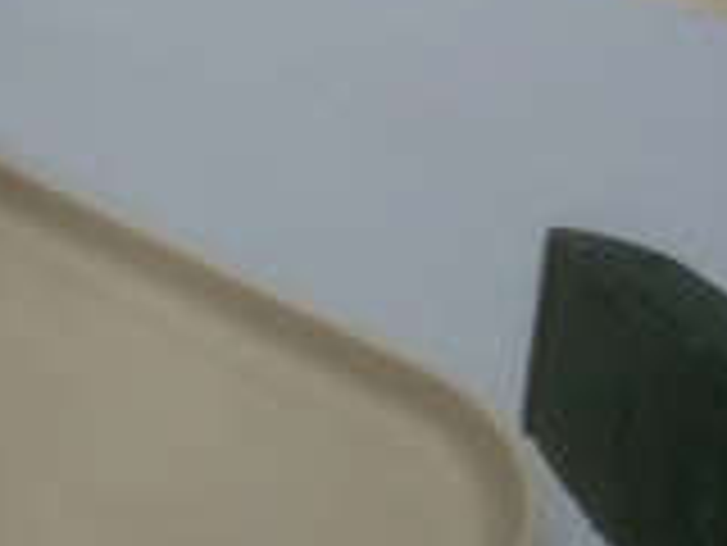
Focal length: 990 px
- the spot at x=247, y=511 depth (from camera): 21.3 cm
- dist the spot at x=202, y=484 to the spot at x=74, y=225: 8.4 cm
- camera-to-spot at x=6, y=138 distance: 28.8 cm
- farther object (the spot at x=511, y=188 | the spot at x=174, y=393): the spot at x=511, y=188
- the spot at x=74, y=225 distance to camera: 25.9 cm
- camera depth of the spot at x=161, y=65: 33.0 cm
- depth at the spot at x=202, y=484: 21.6 cm
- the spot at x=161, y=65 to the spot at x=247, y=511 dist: 17.4 cm
